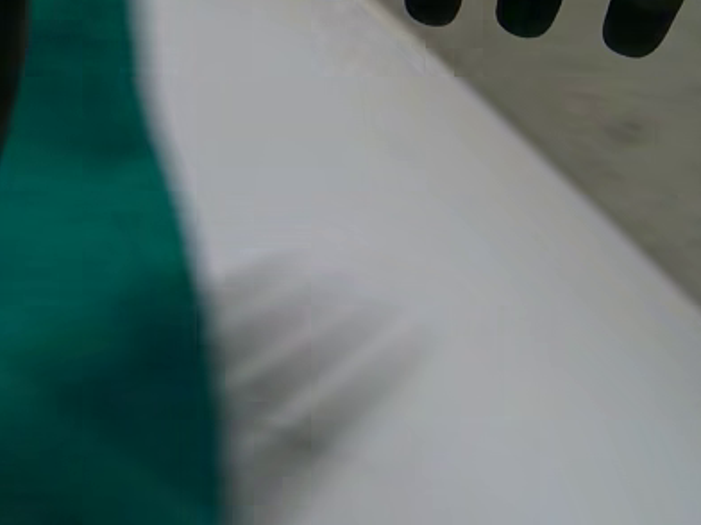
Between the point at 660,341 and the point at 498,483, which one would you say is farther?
the point at 660,341

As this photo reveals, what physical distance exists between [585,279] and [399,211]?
0.611 ft

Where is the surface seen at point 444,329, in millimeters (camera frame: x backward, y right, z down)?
(-390, 51, 37)

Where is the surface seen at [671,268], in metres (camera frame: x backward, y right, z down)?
(-0.679, 0.301, 0.006)

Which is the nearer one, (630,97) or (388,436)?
(388,436)

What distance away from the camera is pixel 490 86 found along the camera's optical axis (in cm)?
72.0

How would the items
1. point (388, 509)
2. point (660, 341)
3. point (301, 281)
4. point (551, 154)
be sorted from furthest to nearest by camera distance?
1. point (551, 154)
2. point (660, 341)
3. point (301, 281)
4. point (388, 509)

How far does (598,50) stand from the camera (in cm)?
66.1

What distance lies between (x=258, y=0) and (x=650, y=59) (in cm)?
34.9

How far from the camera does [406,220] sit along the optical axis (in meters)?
0.451

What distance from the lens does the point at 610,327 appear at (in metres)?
0.522

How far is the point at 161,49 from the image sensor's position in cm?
42.2

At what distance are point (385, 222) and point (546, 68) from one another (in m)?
0.344

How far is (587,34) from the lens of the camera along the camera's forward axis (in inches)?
26.06

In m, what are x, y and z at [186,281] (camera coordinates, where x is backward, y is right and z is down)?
(-0.295, -0.069, 0.008)

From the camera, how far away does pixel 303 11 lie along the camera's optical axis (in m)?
0.600

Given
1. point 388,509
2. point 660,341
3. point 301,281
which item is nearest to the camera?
point 388,509

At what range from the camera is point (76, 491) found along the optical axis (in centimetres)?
21.3

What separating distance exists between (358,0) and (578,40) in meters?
0.217

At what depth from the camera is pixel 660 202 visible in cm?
66.9

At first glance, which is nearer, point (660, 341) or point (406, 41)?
point (660, 341)

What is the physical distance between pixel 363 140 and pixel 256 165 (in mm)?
122

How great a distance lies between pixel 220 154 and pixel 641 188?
45.0 centimetres
